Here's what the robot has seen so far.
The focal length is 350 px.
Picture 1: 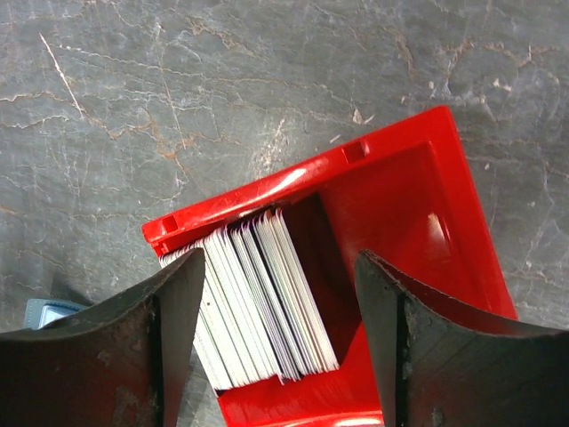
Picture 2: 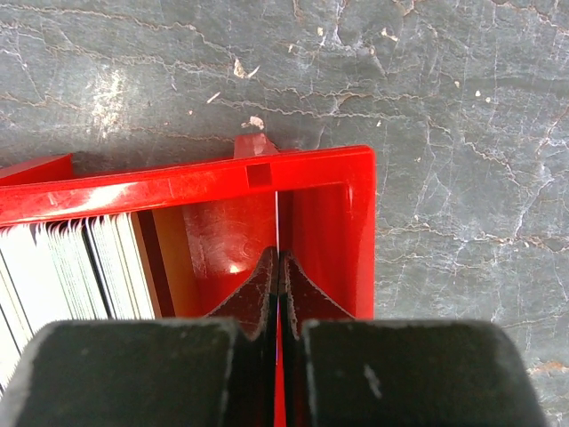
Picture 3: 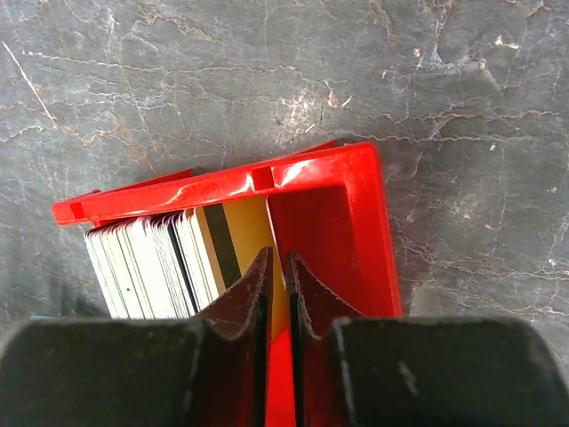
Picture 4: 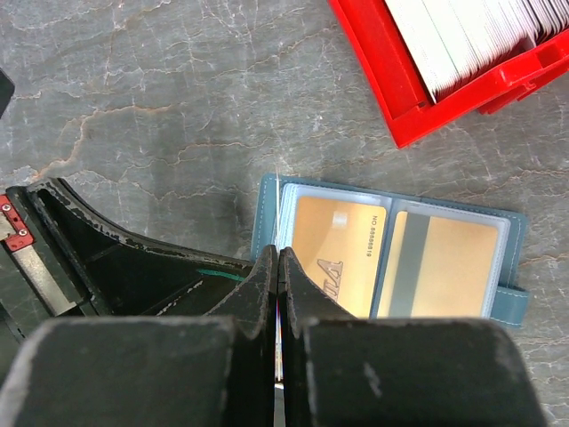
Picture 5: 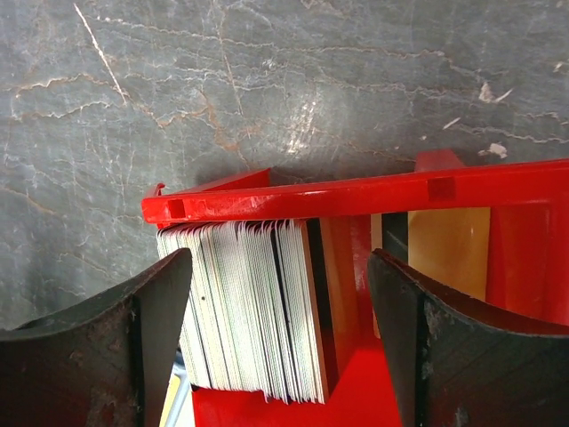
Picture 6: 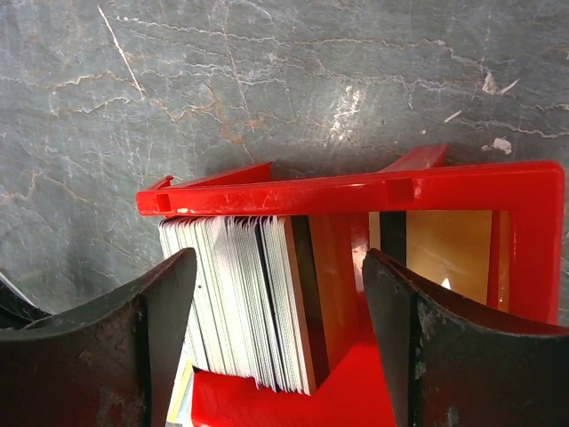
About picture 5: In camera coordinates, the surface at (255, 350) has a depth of 16.1 cm.
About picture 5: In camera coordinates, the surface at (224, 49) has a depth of 18.9 cm.
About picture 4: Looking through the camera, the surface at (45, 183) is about 13.6 cm away.
